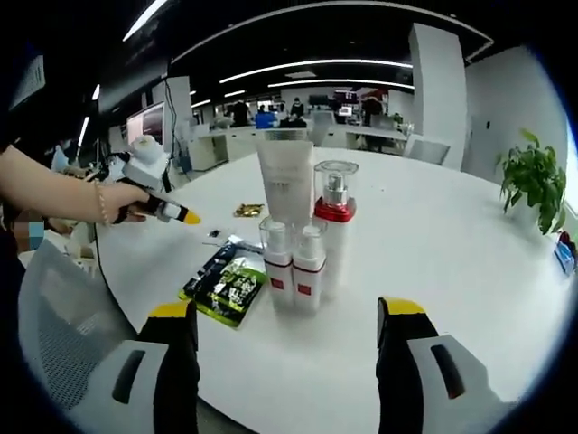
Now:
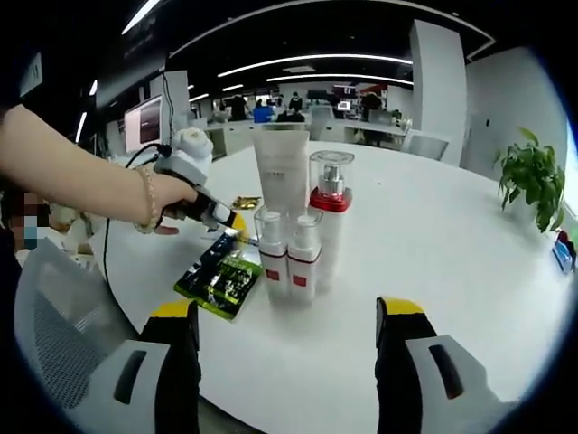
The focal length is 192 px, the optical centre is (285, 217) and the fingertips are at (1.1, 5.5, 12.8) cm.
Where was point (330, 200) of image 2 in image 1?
[334, 210]
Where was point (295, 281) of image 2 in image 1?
[300, 290]
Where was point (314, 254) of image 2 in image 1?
[319, 264]
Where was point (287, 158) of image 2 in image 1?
[292, 169]
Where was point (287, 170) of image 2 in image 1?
[292, 181]
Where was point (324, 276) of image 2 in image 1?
[329, 285]
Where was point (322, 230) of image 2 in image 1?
[327, 240]
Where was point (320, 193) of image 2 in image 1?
[324, 204]
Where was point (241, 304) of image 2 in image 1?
[246, 312]
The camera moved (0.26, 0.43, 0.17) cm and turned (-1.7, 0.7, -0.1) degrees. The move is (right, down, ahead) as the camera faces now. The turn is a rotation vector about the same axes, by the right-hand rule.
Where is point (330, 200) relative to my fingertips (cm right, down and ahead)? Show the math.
In image 1: (334, 210)
Lens distortion: small
Corrected for the turn = (334, 210) rotated by (1.7, -0.7, 0.1) degrees = (332, 204)
Shift in y = 204 - 200 = 4 px, too small to triangulate
Depth by eye: about 17.2 cm
Right of the camera = (x - centre x) * depth / focal length = (330 - 285) * 17.2 / 192 = 4.0 cm
Down from the camera = (y - centre y) * depth / focal length = (200 - 217) * 17.2 / 192 = -1.5 cm
Offset = (right, down, depth) - fingertips = (4.0, -1.5, 17.2) - (1.1, 5.5, 12.8) = (2.9, -7.0, 4.4) cm
Between the fingers? no
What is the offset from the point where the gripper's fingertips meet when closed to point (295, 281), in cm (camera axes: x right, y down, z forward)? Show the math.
In image 1: (300, 290)
Lens distortion: small
Corrected for the turn = (300, 290) rotated by (1.7, -0.7, 0.1) degrees = (297, 284)
Shift in y = 284 - 281 = 3 px, too small to triangulate
Depth by eye: about 19.3 cm
Right of the camera: about 1.0 cm
Down from the camera: about 6.7 cm
Offset = (right, down, depth) - fingertips = (1.0, 6.7, 19.3) - (1.1, 5.5, 12.8) = (-0.1, 1.2, 6.5) cm
Between the fingers? no
